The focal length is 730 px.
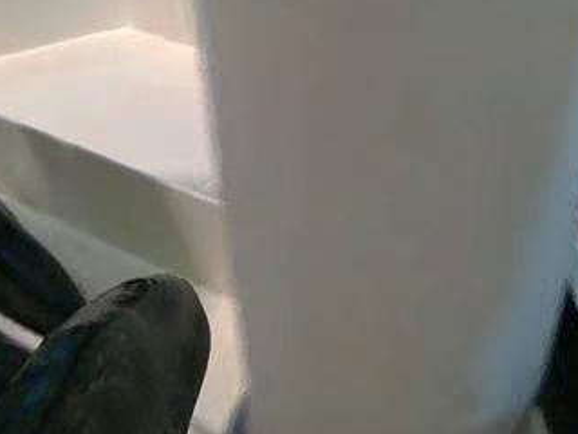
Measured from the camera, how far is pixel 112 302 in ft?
0.278

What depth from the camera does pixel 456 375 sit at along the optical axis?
8.3 cm

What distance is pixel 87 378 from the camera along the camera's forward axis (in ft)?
0.237

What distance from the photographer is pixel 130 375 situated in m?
0.077

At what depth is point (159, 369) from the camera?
0.083 metres

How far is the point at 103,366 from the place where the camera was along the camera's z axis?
0.074 metres

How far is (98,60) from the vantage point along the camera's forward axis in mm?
351

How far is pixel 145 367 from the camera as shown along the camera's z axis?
8.0 centimetres

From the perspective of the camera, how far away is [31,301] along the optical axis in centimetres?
16.3
